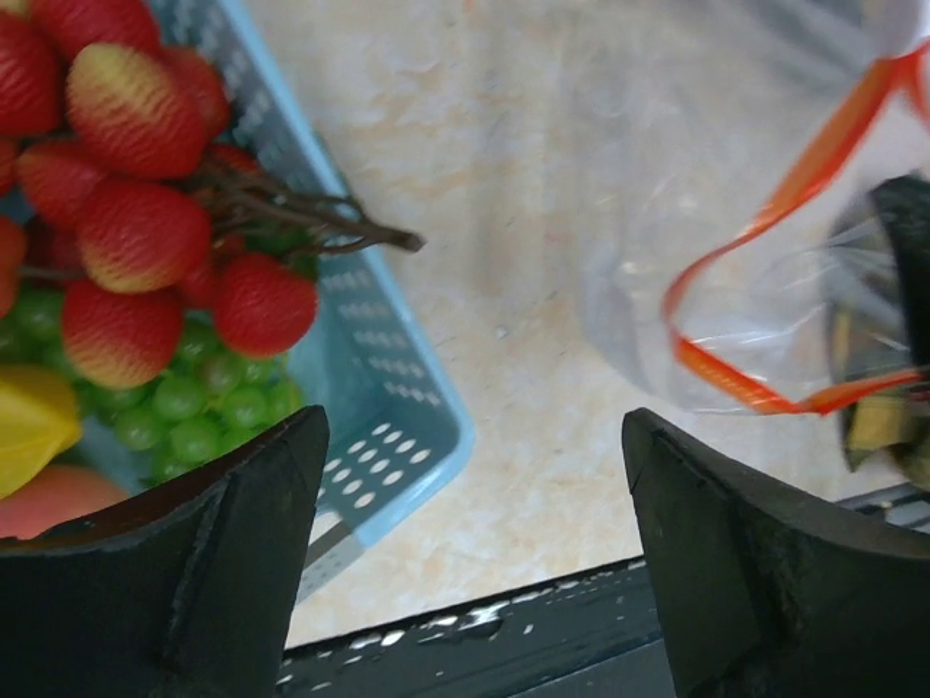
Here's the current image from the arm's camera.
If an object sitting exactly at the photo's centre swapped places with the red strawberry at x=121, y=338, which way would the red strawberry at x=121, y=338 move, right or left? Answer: Right
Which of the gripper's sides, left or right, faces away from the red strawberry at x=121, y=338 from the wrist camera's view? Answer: Right
